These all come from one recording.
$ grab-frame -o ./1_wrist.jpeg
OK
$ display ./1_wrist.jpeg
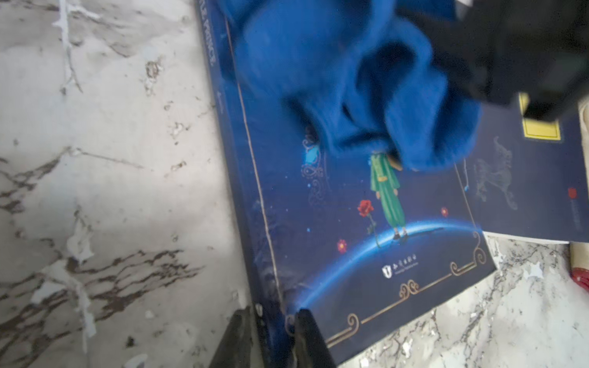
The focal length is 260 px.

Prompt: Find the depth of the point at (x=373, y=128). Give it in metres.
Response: 0.12 m

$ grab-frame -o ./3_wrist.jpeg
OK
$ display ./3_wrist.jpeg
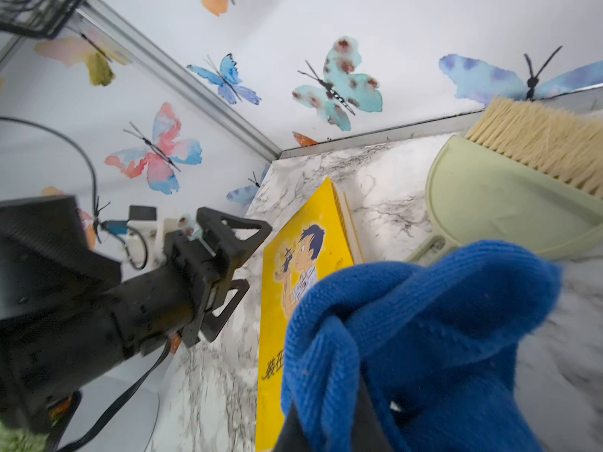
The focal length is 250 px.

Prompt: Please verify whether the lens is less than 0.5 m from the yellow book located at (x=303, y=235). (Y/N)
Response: Y

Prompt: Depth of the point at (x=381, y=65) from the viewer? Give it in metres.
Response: 0.26 m

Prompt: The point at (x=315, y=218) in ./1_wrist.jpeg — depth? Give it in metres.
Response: 0.11 m

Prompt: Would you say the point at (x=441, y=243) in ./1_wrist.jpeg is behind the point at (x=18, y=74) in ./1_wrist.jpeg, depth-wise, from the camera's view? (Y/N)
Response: Y

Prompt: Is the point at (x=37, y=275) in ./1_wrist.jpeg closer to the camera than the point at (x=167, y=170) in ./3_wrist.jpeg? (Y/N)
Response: Y

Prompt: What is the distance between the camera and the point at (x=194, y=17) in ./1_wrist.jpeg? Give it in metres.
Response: 0.11 m

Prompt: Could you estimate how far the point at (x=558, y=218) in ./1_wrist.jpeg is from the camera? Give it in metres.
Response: 0.22 m

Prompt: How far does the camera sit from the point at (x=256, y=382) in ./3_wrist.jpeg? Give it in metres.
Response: 0.28 m

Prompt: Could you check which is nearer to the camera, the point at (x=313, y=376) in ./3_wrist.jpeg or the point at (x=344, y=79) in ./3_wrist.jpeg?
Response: the point at (x=313, y=376) in ./3_wrist.jpeg

